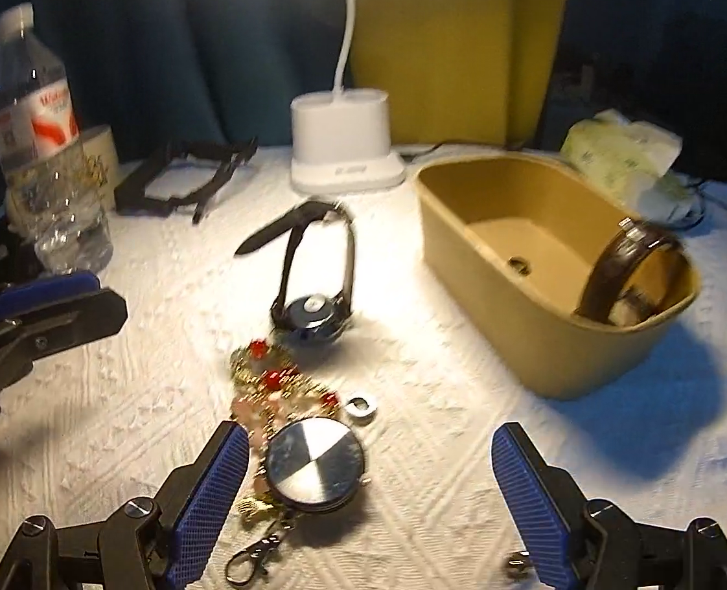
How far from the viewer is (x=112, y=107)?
0.40 m

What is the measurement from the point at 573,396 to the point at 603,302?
47mm

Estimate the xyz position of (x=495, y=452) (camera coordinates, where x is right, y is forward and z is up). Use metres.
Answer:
(0.040, 0.109, -0.047)

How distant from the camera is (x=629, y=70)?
340 millimetres

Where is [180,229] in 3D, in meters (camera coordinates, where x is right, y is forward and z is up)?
(-0.153, 0.306, 0.057)

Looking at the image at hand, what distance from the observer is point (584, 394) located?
0.548 ft

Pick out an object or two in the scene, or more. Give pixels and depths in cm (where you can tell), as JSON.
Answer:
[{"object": "brown-strap watch", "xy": [626, 273], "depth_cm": 15.3}, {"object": "black-strap watch", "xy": [313, 319], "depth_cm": 20.8}, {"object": "tan oval bin", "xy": [503, 318], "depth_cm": 17.2}, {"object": "white desk lamp", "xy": [341, 144], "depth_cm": 35.3}, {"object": "small stud", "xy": [516, 565], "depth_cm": 11.2}, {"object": "small silver ring", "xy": [361, 406]}]

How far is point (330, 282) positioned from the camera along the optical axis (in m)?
0.24

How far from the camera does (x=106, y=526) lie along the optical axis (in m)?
0.06

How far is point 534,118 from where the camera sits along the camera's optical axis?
400 mm

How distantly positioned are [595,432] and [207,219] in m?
0.32

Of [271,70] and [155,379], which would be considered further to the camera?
[271,70]

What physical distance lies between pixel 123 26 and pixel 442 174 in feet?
1.36

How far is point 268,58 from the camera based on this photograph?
1.211 ft

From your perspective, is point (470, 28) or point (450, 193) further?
point (470, 28)

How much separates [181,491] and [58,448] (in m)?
0.14

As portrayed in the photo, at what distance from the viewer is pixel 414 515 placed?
134 mm

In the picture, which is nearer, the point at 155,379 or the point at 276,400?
the point at 276,400
